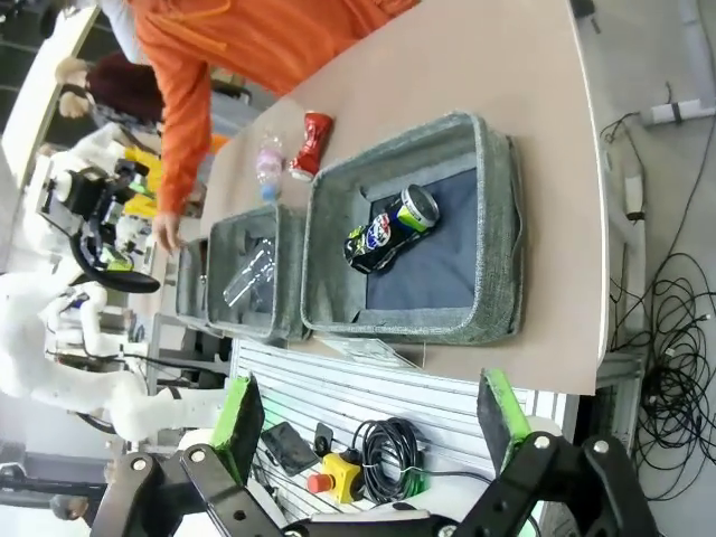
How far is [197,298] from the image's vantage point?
3.663ft

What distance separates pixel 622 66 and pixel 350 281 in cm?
132.9

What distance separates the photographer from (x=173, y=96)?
824 mm

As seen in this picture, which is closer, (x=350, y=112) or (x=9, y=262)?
(x=350, y=112)

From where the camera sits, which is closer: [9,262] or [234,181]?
[234,181]

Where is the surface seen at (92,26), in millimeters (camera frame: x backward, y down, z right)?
(-3538, -3103, -3299)

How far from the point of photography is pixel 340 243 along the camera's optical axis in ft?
1.962

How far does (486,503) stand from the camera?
0.256 feet

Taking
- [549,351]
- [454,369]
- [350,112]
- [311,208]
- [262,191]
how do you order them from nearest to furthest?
[549,351]
[454,369]
[311,208]
[350,112]
[262,191]

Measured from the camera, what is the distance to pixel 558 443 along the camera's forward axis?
0.097 metres

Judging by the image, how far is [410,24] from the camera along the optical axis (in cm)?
60.0

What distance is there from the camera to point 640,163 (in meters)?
1.065

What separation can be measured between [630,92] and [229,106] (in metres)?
2.872

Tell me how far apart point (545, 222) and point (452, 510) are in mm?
374

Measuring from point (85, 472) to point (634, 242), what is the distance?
5.816m

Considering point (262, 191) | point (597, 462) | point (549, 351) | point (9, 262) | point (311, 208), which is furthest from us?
point (9, 262)

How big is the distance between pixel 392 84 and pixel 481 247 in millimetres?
400

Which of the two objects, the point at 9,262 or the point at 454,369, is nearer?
the point at 454,369

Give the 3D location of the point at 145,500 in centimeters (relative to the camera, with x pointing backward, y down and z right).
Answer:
(-7.9, 5.5, -5.2)

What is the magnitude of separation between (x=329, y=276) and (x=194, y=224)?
2.574m

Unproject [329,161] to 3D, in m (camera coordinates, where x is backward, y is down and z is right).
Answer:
(-0.716, -0.209, -0.053)

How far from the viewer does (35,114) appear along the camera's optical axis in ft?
11.003

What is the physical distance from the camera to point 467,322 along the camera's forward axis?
0.338 m
